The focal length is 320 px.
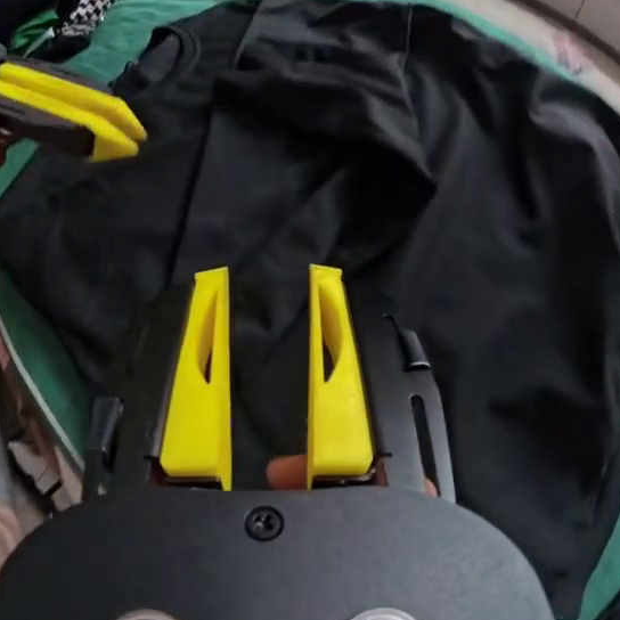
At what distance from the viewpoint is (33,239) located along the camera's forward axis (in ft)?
0.914

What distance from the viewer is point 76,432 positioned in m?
0.249

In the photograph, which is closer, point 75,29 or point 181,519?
point 181,519

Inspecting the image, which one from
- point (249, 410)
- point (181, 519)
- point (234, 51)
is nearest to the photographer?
point (181, 519)

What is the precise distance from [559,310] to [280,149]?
33.3cm

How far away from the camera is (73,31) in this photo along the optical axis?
402 mm

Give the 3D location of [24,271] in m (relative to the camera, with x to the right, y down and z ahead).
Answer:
(-0.320, -0.036, 0.268)

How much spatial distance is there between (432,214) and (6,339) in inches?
19.66

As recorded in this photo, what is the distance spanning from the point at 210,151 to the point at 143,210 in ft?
0.327

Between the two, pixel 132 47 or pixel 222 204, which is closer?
pixel 222 204

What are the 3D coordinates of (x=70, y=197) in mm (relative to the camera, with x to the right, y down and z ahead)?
(-284, -129, 296)

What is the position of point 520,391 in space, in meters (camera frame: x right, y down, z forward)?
(0.192, 0.077, 0.256)

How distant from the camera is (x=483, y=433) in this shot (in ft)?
0.822

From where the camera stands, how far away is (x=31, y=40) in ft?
1.036

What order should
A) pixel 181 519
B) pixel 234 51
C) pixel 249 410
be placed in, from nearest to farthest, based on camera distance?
pixel 181 519 → pixel 249 410 → pixel 234 51

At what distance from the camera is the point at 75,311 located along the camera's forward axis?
258mm

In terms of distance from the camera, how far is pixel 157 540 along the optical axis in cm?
4.3

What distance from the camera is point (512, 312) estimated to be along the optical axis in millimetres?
276

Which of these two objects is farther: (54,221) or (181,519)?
(54,221)

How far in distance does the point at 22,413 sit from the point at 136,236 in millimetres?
272

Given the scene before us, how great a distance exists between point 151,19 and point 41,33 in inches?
9.41

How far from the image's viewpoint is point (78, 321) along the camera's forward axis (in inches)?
10.04

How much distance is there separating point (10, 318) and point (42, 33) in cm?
57.7
